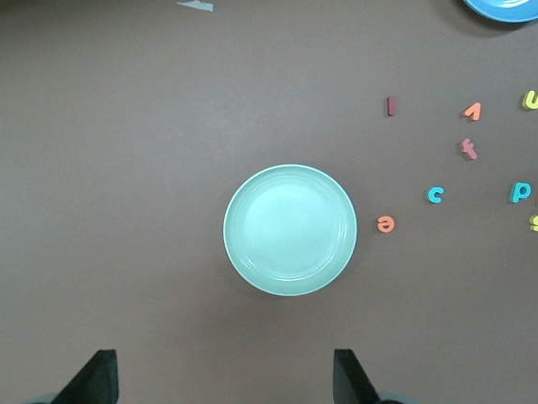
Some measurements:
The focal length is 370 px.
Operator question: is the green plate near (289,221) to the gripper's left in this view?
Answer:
no
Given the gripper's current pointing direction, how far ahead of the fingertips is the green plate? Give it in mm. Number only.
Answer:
401
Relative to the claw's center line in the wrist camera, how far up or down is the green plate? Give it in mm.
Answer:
up 23
